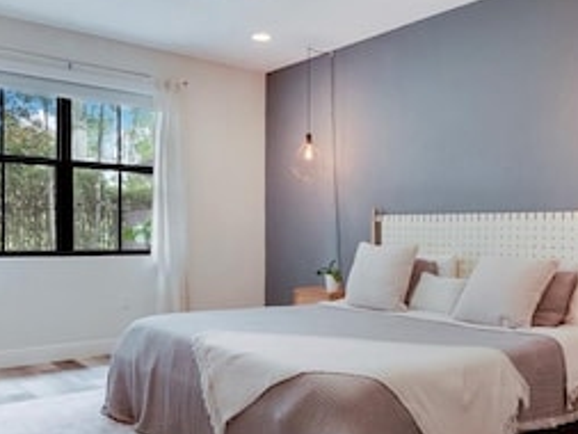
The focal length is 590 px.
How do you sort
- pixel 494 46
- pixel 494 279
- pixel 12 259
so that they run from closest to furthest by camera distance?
pixel 494 279 → pixel 494 46 → pixel 12 259

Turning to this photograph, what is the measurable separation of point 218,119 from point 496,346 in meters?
3.90

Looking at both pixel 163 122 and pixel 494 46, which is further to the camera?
pixel 163 122

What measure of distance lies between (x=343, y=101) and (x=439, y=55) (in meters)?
1.08

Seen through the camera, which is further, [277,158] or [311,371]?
[277,158]

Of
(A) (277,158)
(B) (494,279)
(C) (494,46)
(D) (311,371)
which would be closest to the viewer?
(D) (311,371)

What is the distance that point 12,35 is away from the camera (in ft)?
15.7

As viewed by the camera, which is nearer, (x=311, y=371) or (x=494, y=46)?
(x=311, y=371)

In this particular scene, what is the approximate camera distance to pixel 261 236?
6.22 meters

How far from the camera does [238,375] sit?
8.14 feet

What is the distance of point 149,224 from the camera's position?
5510 millimetres

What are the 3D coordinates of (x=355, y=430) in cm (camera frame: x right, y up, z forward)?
(24, -76, 203)

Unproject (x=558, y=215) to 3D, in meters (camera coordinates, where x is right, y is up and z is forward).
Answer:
(1.68, 0.00, 3.58)

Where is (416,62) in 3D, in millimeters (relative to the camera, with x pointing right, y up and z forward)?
(1002, 1179, 4605)

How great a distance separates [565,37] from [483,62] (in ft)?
1.95

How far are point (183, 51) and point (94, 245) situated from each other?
75.9 inches

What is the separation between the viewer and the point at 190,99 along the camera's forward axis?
18.7 ft

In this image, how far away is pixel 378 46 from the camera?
4.95 metres

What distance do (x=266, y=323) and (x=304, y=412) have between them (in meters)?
1.17

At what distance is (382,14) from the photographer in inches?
177

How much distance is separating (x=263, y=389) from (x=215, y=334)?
2.13 feet

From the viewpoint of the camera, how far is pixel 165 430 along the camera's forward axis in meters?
3.01

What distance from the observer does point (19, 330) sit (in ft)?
15.9
